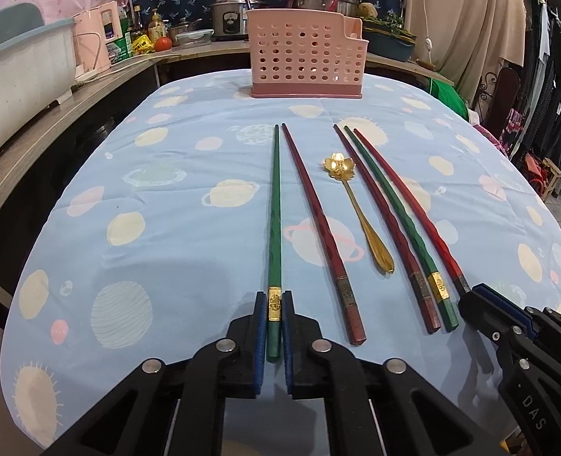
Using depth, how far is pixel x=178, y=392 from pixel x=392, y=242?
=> around 0.153 m
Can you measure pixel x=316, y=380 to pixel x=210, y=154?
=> around 0.214 m
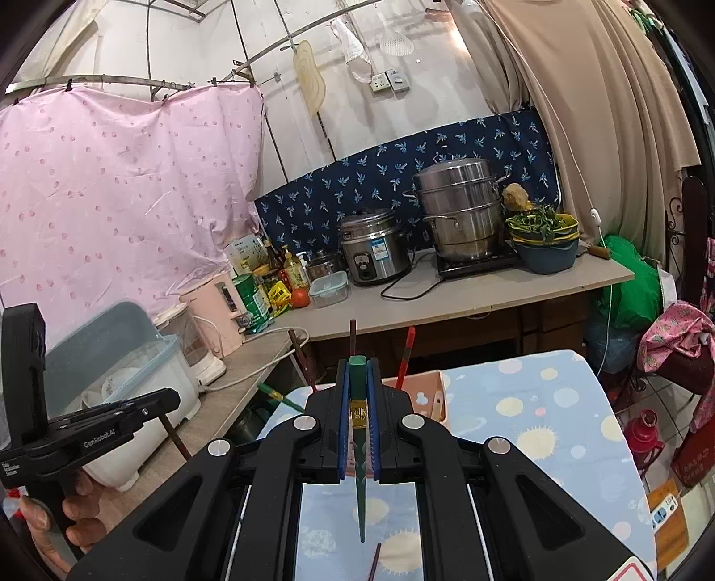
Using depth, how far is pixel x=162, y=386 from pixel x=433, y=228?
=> around 0.886 m
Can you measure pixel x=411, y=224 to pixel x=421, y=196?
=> around 0.361 m
